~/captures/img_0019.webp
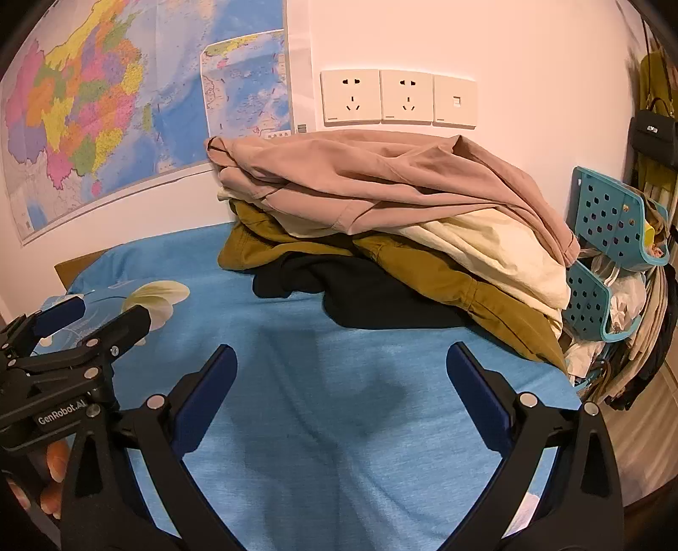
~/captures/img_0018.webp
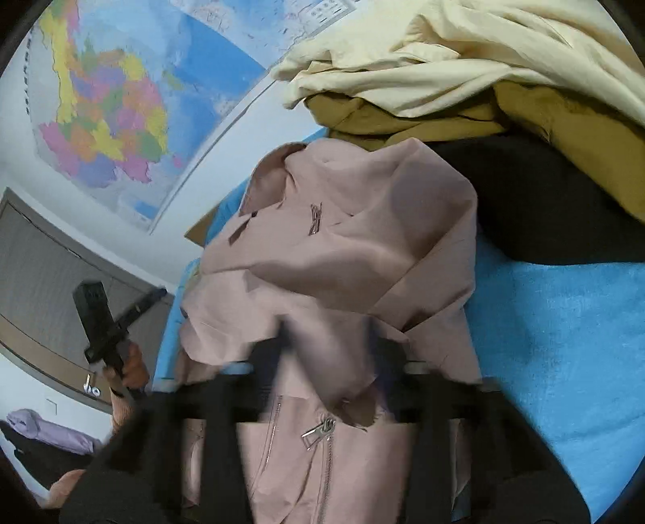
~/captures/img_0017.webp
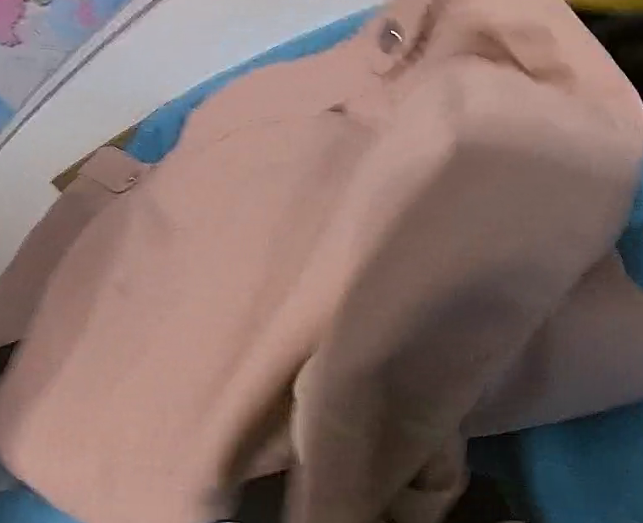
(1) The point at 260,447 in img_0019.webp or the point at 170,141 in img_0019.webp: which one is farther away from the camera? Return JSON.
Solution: {"value": "point at 170,141 in img_0019.webp"}
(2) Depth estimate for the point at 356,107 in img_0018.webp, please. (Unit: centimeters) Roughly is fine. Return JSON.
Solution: {"value_cm": 16}
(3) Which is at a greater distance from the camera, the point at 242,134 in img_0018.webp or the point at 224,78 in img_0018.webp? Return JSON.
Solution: {"value": "point at 242,134 in img_0018.webp"}
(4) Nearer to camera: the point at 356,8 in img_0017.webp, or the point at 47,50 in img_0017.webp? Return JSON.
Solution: {"value": "point at 356,8 in img_0017.webp"}
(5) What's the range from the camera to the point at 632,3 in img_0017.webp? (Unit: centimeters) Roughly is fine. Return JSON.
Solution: {"value_cm": 15}
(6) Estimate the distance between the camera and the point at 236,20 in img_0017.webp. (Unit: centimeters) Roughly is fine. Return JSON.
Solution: {"value_cm": 41}
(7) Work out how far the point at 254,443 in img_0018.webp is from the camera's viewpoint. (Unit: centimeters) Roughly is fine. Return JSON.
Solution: {"value_cm": 17}
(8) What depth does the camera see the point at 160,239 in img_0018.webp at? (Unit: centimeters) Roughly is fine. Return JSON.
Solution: {"value_cm": 77}
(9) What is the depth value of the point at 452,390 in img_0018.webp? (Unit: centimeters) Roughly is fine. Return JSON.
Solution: {"value_cm": 6}
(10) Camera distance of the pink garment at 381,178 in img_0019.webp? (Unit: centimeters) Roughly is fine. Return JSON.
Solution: {"value_cm": 19}
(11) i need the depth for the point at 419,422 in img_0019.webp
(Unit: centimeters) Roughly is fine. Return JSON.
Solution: {"value_cm": 17}
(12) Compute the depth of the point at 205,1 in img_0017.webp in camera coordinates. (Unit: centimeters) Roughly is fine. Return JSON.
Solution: {"value_cm": 40}
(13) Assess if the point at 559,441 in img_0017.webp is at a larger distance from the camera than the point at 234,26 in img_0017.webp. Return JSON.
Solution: {"value": false}
